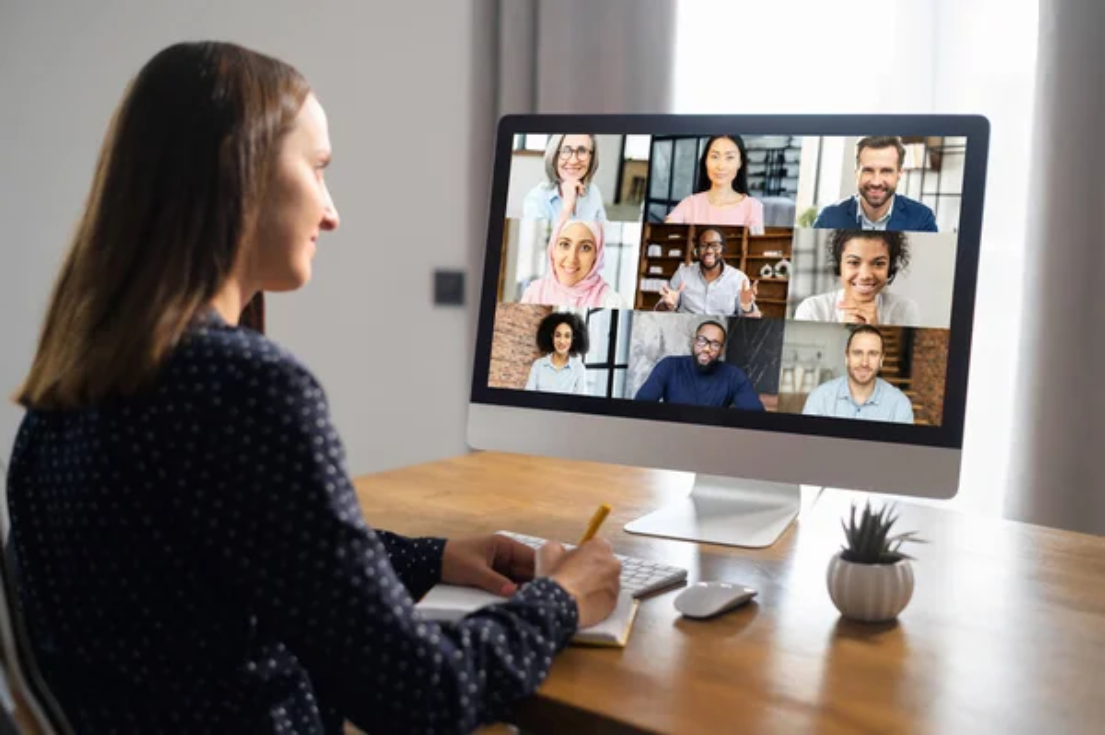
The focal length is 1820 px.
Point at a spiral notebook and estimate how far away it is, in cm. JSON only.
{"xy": [476, 599], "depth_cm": 194.1}
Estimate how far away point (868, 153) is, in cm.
220.3
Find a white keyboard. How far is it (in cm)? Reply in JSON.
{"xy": [632, 568], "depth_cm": 205.9}
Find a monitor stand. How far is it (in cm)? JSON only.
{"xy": [726, 513], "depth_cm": 235.4}
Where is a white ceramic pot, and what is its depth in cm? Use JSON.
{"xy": [870, 588], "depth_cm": 190.1}
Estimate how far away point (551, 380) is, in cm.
234.6
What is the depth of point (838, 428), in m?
2.189
